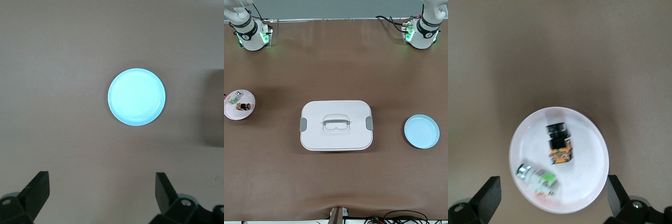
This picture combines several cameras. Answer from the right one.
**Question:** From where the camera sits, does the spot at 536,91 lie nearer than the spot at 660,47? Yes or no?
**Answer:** No.

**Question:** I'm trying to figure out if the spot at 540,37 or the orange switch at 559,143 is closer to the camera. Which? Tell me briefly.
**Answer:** That would be the orange switch at 559,143.

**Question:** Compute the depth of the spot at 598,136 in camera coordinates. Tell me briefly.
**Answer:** Somewhere near 0.299 meters.

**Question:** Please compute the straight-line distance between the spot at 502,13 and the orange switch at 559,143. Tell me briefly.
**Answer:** Close to 0.297 meters.

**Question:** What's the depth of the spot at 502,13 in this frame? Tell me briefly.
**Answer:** 0.382 meters.

